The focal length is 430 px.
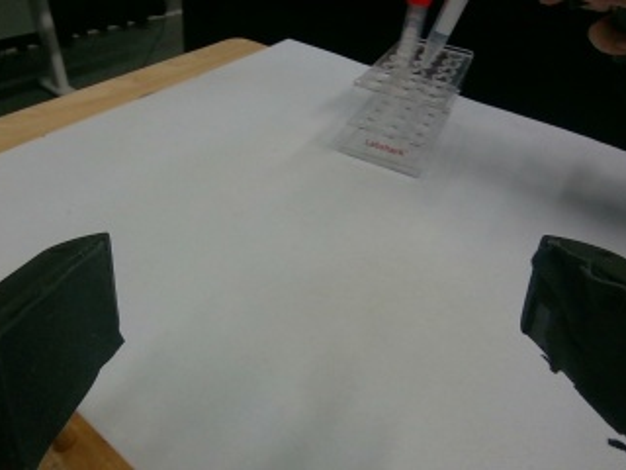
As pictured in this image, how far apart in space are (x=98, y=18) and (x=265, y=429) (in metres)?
2.480

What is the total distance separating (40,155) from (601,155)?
22.22 inches

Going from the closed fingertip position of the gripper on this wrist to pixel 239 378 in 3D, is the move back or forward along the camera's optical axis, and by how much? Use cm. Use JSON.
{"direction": "forward", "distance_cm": 11.6}

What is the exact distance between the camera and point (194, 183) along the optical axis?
0.352 metres

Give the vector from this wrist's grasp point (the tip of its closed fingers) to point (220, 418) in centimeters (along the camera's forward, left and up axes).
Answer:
(9.8, 4.8, -8.5)

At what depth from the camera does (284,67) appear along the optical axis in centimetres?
55.7

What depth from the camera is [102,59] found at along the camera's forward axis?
193.5 cm

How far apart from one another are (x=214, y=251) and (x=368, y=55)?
1.013 meters

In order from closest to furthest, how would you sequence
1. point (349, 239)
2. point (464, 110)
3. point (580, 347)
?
point (580, 347)
point (349, 239)
point (464, 110)

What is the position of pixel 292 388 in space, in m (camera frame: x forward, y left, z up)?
(0.231, 0.012, -0.084)

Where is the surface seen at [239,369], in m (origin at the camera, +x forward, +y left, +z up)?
(0.234, 0.041, -0.075)

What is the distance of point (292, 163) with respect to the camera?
0.395 meters

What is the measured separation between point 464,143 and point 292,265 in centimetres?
27.0

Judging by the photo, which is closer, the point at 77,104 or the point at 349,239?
the point at 349,239

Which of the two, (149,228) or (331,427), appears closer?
(331,427)

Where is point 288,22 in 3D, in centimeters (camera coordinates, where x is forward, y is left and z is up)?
(132.5, 7.8, 66.5)

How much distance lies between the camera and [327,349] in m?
0.252

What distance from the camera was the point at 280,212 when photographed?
0.340 m

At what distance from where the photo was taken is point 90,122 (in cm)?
39.8

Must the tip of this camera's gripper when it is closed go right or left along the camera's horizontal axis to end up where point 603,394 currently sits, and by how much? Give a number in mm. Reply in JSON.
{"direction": "right", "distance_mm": 48}

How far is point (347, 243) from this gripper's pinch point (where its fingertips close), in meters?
0.212

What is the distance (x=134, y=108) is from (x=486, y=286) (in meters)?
0.370

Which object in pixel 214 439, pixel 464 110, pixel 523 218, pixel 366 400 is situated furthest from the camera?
pixel 464 110

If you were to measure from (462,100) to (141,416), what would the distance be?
0.512m

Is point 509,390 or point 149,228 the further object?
point 149,228

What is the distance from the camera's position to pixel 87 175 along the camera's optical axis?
338 mm

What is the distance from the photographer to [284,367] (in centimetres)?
23.9
